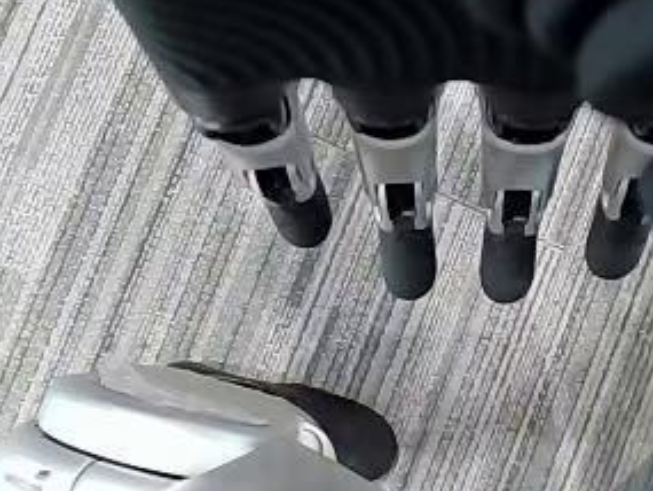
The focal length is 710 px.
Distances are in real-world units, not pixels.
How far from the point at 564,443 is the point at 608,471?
0.04 metres

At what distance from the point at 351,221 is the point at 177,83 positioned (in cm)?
46.8

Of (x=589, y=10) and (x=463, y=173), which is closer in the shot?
(x=589, y=10)

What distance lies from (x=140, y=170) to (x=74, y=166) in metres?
0.05

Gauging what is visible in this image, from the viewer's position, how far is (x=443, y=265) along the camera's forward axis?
569mm

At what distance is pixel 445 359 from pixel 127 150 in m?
0.28

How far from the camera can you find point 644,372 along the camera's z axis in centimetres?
55.3

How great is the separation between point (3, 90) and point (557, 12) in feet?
1.96

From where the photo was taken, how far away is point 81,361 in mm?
570

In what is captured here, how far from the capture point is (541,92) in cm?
9.9

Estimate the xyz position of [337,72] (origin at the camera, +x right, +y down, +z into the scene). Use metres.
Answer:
(0.002, -0.021, 0.097)

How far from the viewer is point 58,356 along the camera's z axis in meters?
0.57

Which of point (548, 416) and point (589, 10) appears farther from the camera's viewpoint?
point (548, 416)

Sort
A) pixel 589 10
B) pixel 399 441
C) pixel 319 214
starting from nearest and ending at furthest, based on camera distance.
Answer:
pixel 589 10 → pixel 319 214 → pixel 399 441

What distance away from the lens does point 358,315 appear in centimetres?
56.6

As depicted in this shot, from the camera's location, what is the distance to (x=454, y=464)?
549mm

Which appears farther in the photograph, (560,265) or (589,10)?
(560,265)

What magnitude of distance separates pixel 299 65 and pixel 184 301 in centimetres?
49.2

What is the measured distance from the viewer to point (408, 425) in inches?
21.82

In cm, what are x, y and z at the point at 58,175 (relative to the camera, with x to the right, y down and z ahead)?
(-18.8, -4.5, 59.0)

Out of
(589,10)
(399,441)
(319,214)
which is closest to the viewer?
(589,10)

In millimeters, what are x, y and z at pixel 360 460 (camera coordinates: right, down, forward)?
(23, 155, 511)

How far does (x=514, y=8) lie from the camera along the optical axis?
65mm
